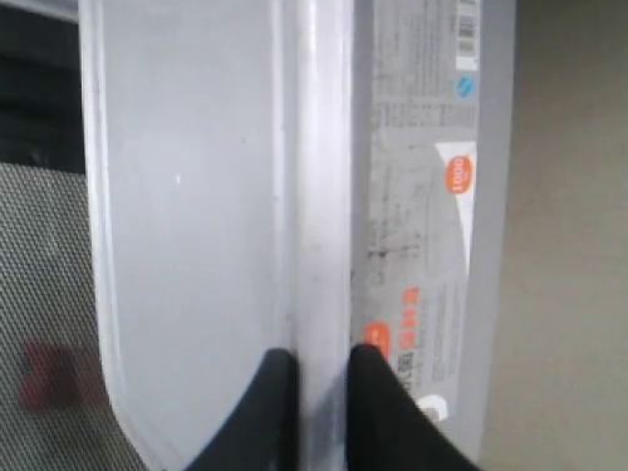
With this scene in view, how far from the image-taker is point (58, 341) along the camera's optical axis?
28.5cm

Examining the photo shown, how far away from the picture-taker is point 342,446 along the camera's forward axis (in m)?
0.11

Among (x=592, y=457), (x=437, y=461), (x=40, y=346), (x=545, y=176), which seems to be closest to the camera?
(x=437, y=461)

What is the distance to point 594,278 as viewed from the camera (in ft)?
0.65

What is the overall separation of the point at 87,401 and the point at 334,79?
9.32 inches

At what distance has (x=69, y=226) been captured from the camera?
0.29m

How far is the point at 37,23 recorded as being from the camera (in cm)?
24.6

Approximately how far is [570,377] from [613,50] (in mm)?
106

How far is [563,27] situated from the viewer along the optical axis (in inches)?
8.67

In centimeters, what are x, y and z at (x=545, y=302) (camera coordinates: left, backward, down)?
(-7.9, -21.2, 2.3)

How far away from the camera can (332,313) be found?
0.10 metres

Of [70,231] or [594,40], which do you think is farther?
[70,231]

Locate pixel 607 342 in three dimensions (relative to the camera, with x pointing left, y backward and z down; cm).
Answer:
(-8.9, -19.0, 3.2)

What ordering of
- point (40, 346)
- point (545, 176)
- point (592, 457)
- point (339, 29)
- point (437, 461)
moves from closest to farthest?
point (437, 461) < point (339, 29) < point (592, 457) < point (545, 176) < point (40, 346)

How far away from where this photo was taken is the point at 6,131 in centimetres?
26.8

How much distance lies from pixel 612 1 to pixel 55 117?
223 millimetres

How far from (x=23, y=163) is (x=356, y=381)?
0.23 metres

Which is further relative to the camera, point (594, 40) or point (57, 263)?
point (57, 263)

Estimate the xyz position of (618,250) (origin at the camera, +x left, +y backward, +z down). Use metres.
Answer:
(-0.093, -0.191, 0.005)

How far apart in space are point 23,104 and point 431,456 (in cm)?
24.5

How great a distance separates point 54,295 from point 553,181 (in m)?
0.22

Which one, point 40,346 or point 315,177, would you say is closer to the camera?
point 315,177

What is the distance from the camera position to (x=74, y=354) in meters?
0.29
